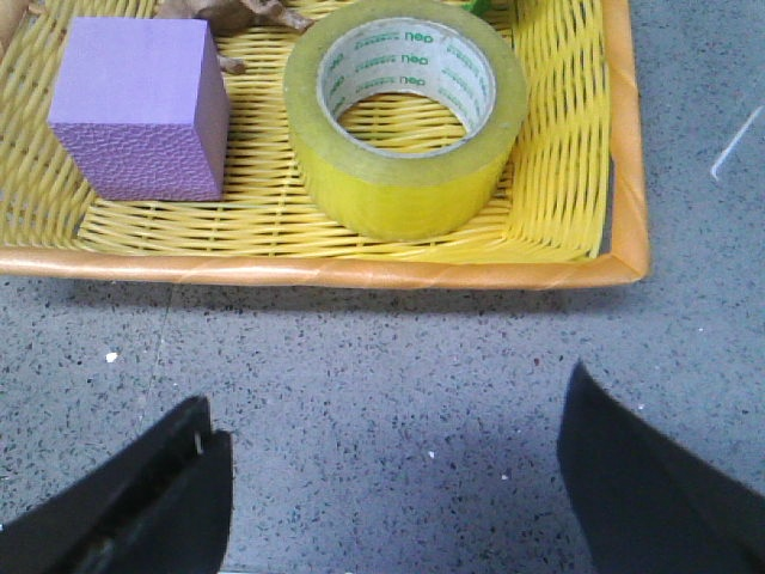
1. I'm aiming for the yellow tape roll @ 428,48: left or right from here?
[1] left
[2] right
[2]
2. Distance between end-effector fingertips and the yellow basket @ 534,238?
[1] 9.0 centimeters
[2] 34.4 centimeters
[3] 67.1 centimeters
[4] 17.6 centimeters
[4]
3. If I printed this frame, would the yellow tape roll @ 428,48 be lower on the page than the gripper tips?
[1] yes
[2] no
[2]
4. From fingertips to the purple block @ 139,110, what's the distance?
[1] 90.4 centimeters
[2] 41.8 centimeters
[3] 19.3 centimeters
[3]
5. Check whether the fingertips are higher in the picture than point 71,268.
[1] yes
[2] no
[2]
